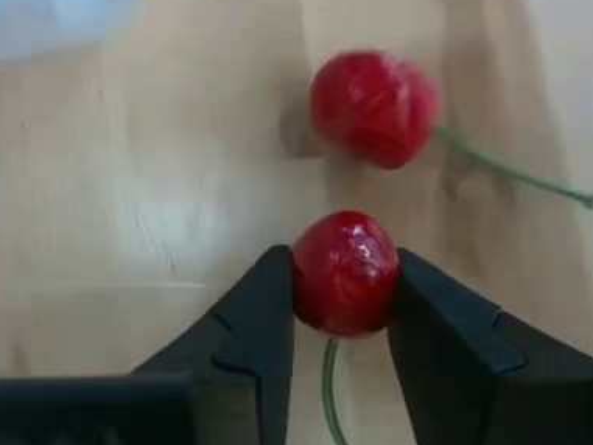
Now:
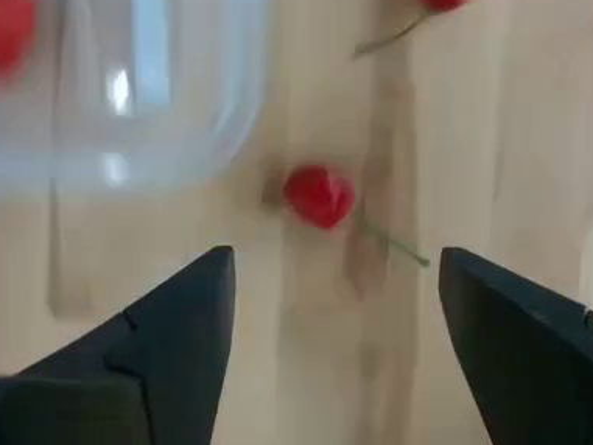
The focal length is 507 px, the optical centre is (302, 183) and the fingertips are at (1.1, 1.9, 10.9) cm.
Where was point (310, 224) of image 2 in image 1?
[370, 163]
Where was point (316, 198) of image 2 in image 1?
[369, 104]
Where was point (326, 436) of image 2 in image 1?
out of view
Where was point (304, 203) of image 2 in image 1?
[351, 121]
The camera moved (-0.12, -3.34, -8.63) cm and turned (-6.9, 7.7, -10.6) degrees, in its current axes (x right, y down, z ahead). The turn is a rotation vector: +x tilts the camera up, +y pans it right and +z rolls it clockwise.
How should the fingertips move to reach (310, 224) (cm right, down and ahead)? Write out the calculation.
Match in image 1: (370, 163)
Lens distortion: small
With the camera's turn undone = (370, 163) rotated by (6.9, -7.7, 10.6) degrees = (310, 109)
Parallax in y = 109 − 224 = -115 px
Pixels from centre = 109 − 183 = -74 px
Depth = (focal length × move down − pixels from centre × move ahead) / parallax = (507 × (-3.34) − (-74) × (-8.63)) / (-115) = (-1693.38 − 638.62) / (-115) = -2332 / (-115) = 20.3 cm
Right of the camera = (x − centre x) × depth / focal length = (310 − 302) × 20.3 / 507 = 0.3 cm
Down from the camera = (y − centre y) × depth / focal length = (224 − 183) × 20.3 / 507 = 1.6 cm
Offset = (right, down, depth) − fingertips = (0.3, 1.6, 20.3) − (1.1, 1.9, 10.9) = (-0.8, -0.3, 9.4) cm
If I closed now, would that point be between the fingertips? no
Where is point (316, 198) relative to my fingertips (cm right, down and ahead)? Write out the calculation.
Match in image 1: (369, 104)
Lens distortion: small
With the camera's turn undone = (369, 104) rotated by (6.9, -7.7, 10.6) degrees = (321, 49)
Parallax in y = 49 − 198 = -149 px
Pixels from centre = 49 − 183 = -134 px
Depth = (focal length × move down − pixels from centre × move ahead) / parallax = (507 × (-3.34) − (-134) × (-8.63)) / (-149) = (-1693.38 − 1156.42) / (-149) = -2849.8 / (-149) = 19.1 cm
Right of the camera = (x − centre x) × depth / focal length = (316 − 302) × 19.1 / 507 = 0.5 cm
Down from the camera = (y − centre y) × depth / focal length = (198 − 183) × 19.1 / 507 = 0.6 cm
Offset = (right, down, depth) − fingertips = (0.5, 0.6, 19.1) − (1.1, 1.9, 10.9) = (-0.6, -1.3, 8.2) cm
If I closed now, would that point be between the fingertips? no
